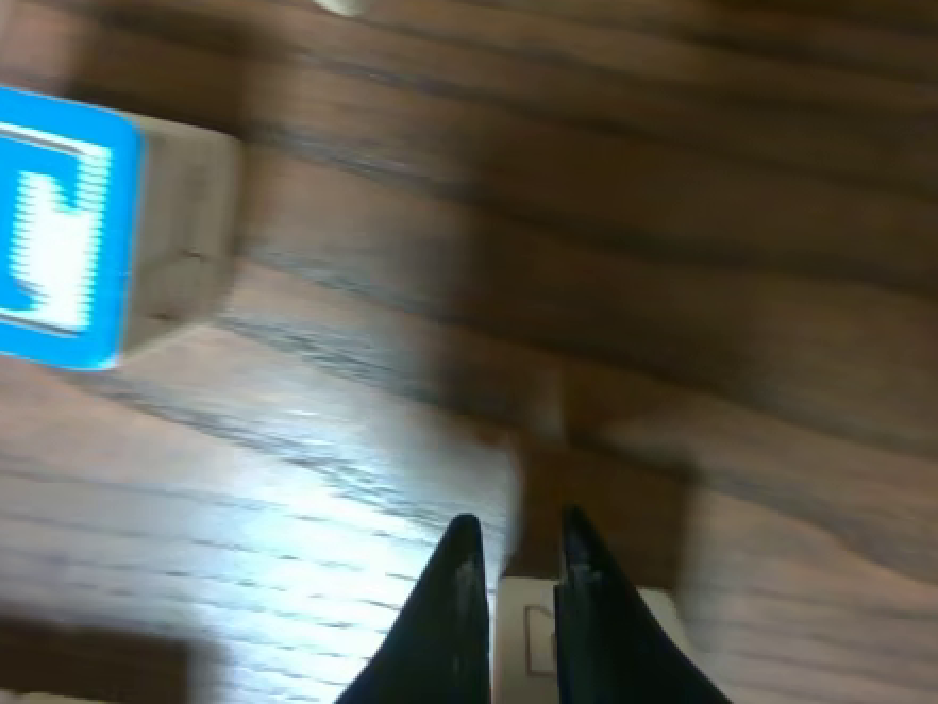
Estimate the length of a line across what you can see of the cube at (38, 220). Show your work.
Real size: about 3.0 cm
Edge pixels: (12, 354), (63, 100)
Size in the image = sqrt((63 - 12)^2 + (354 - 100)^2) = 259 px
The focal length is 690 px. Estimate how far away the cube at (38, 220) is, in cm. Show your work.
Depth = focal length * real size / size in the image = 690 * 3.0 / 259 = 8.0 cm
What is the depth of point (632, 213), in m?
0.11
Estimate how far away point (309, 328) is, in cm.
11.0
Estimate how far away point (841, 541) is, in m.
0.12
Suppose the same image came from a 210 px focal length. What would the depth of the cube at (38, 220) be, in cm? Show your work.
Depth = focal length * real size / size in the image = 210 * 3.0 / 259 = 2.4 cm
